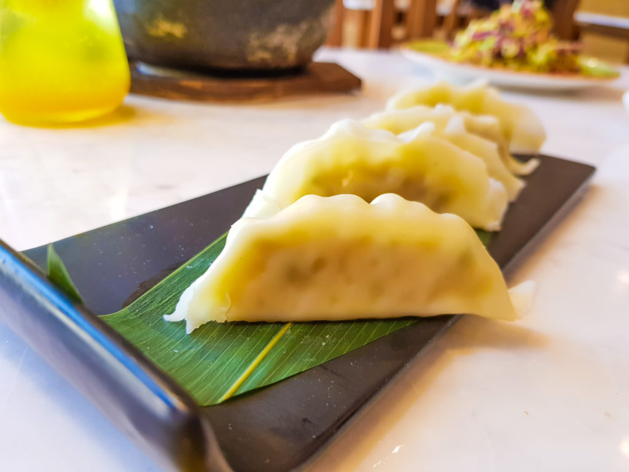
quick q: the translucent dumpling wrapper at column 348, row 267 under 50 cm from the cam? Yes
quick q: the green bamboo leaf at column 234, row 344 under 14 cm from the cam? No
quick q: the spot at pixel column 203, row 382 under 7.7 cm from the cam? No
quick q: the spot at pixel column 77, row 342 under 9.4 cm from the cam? No
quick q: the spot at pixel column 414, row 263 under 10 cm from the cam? No
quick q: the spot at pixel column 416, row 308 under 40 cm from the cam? Yes
